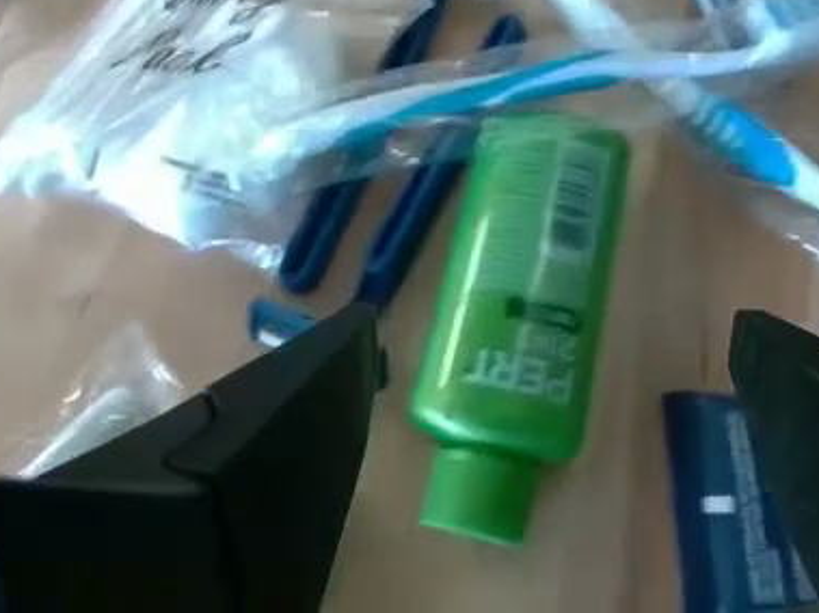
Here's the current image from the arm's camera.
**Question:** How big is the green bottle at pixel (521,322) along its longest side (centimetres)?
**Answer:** 9.5 centimetres.

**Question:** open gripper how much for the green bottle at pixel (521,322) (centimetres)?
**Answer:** 3.6 centimetres.

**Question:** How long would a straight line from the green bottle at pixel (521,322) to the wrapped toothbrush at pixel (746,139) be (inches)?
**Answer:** 3.2 inches.

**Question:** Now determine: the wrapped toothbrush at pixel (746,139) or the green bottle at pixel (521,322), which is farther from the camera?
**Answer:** The wrapped toothbrush.

